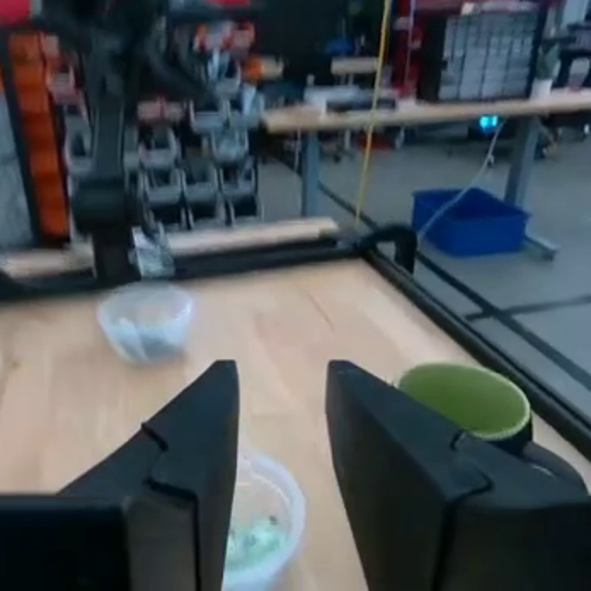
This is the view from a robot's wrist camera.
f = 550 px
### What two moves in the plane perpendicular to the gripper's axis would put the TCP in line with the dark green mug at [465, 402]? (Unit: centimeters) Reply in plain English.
The in-plane displacement from the gripper axis to the dark green mug at [465, 402] amounts to 15.8 cm right and 15.9 cm down.

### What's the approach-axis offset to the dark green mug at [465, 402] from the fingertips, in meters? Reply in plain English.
Measured along the approach axis, the fingertips are short of the dark green mug at [465, 402] by 0.244 m.

